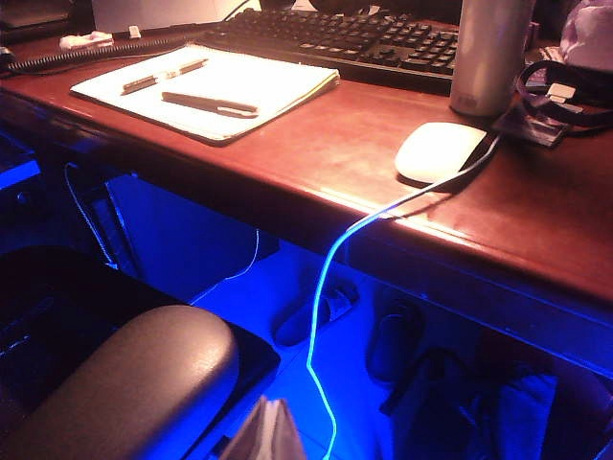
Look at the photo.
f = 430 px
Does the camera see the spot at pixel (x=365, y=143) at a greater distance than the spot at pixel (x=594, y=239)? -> yep
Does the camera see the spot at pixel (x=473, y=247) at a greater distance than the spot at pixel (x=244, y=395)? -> nope
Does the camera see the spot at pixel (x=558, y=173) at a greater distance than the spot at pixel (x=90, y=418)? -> yep
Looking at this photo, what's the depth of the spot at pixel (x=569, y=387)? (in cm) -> about 73.6 cm
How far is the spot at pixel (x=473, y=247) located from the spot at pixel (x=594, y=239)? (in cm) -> about 8.2 cm
